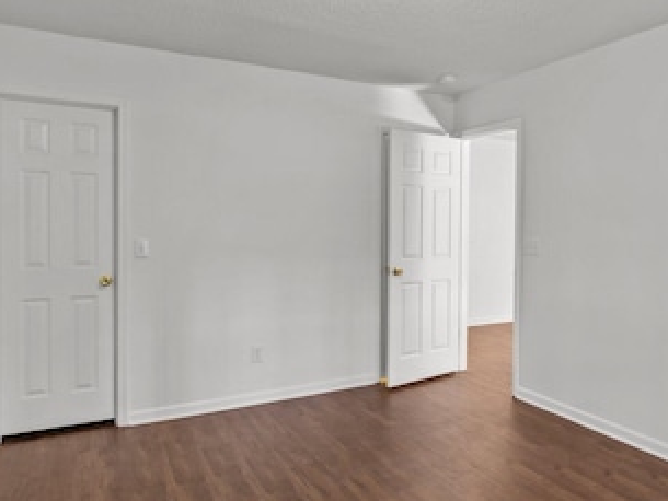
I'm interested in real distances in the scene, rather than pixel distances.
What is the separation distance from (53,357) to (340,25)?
268 cm

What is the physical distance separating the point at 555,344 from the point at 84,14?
350 cm

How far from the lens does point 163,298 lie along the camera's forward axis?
13.2 feet

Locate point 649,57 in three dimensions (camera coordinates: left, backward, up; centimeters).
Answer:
(-185, -299, 113)

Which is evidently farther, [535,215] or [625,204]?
[535,215]

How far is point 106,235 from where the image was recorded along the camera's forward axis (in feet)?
12.9

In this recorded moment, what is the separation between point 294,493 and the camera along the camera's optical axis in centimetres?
286

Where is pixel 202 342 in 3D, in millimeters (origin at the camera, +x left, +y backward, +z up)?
(849, -4118, -626)

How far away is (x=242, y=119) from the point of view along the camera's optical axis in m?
4.17

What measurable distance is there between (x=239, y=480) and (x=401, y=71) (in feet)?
9.51

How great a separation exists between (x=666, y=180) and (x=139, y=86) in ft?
10.9

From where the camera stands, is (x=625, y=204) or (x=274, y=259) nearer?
(x=625, y=204)

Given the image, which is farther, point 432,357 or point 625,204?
point 432,357

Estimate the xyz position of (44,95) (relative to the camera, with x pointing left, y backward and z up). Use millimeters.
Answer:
(1655, -3678, 930)

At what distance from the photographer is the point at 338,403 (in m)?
4.18

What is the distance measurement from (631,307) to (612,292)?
170 mm

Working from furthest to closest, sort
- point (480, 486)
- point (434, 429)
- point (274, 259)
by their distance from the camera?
point (274, 259) > point (434, 429) > point (480, 486)

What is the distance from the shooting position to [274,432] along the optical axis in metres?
3.70

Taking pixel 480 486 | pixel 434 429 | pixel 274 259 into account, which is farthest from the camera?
pixel 274 259

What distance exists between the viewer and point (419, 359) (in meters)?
4.62

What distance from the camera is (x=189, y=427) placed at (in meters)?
3.87

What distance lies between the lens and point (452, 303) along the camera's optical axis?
480cm

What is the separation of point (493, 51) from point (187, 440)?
10.2ft
